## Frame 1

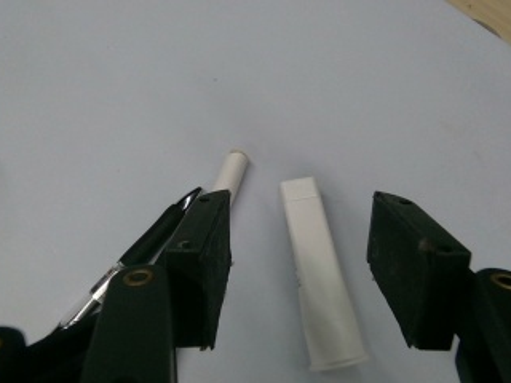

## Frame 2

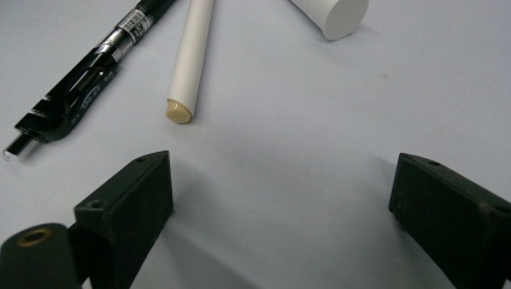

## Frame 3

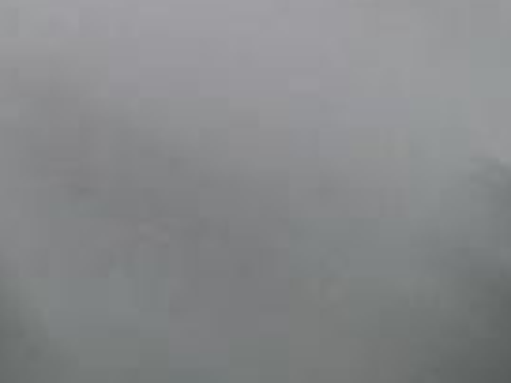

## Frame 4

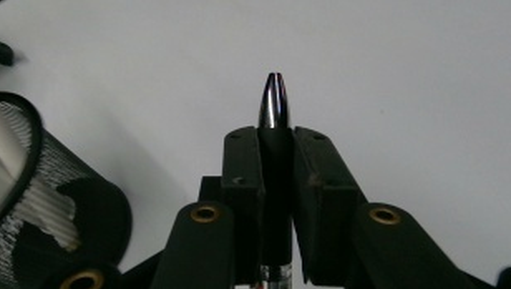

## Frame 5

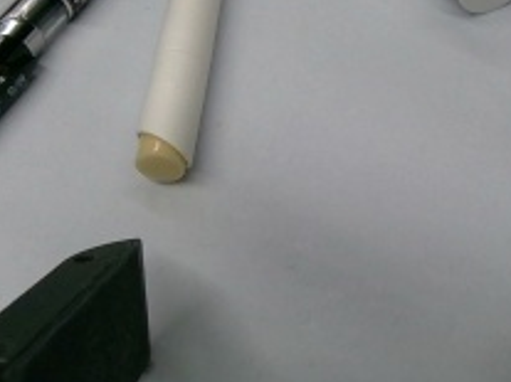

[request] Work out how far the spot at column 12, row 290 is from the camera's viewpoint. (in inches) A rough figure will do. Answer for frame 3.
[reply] about 4 inches
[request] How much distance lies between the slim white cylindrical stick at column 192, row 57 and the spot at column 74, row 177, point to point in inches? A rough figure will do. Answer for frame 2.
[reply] about 3 inches
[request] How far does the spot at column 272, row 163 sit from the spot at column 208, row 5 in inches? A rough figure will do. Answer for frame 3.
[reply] about 1 inch
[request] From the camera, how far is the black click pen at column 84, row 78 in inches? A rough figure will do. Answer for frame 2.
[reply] about 5 inches
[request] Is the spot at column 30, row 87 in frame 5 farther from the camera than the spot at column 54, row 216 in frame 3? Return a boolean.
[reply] true
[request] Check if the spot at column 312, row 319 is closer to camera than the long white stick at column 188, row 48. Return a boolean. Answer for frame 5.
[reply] true
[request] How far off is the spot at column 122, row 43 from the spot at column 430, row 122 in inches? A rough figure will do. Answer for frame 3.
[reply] about 2 inches
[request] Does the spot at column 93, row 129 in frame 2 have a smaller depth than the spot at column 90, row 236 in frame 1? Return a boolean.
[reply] true
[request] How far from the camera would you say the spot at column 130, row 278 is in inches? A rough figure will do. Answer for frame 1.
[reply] about 3 inches
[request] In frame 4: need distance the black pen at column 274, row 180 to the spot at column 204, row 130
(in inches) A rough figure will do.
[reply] about 7 inches
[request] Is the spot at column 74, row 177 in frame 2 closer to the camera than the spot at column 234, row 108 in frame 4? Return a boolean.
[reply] true
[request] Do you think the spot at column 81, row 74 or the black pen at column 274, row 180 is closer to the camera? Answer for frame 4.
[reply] the black pen at column 274, row 180
